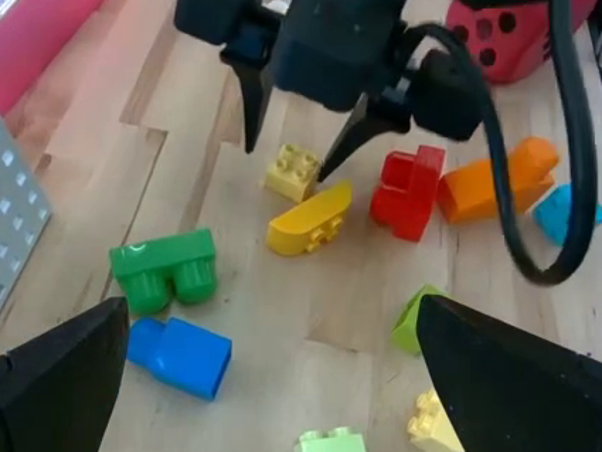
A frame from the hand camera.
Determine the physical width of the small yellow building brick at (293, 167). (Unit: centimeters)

3.2

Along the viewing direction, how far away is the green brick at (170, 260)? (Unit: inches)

11.0

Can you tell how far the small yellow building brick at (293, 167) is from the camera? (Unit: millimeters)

330

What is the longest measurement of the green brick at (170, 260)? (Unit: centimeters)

5.9

